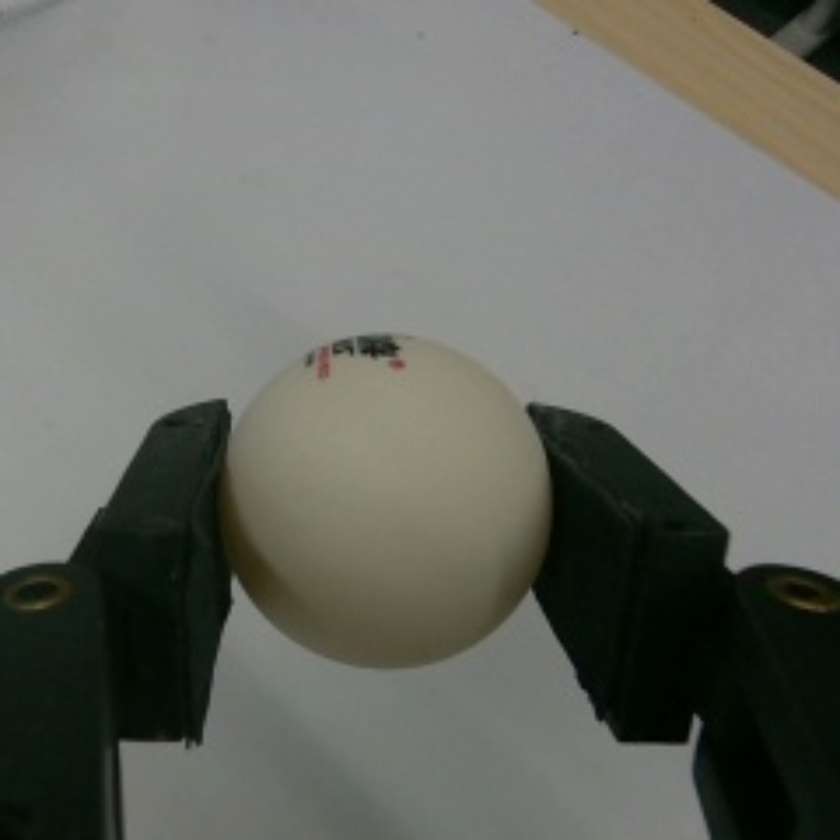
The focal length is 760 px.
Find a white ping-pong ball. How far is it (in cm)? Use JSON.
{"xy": [383, 495], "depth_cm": 7.6}
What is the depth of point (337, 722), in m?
0.165
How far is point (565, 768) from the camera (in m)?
0.166
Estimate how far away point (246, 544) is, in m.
0.084
